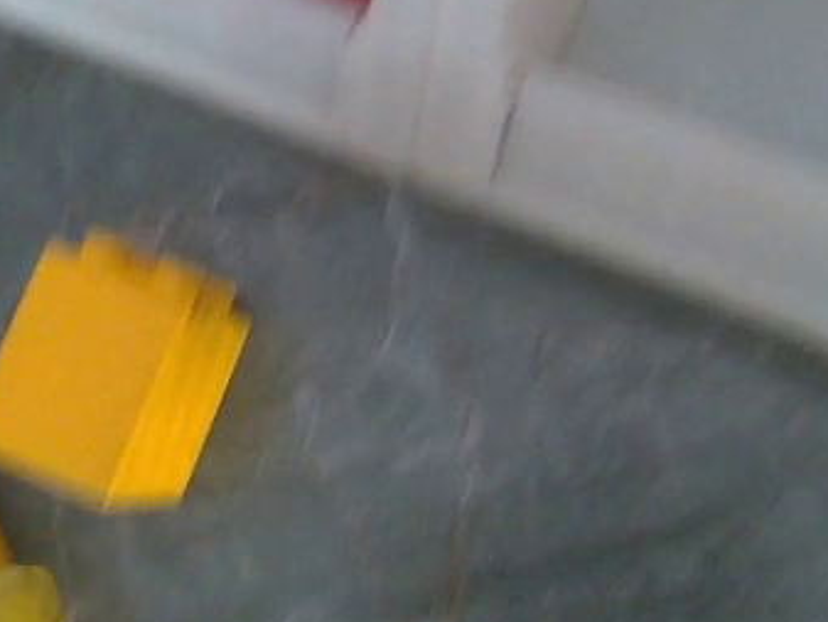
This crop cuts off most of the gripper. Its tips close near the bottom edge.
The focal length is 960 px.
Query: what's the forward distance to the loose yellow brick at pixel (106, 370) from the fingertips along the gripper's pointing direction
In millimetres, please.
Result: Estimated 76 millimetres.
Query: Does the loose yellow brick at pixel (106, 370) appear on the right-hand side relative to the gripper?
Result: Nope.
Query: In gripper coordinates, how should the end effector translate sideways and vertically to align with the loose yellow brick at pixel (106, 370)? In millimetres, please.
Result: It's 63 millimetres to the left and 21 millimetres down.
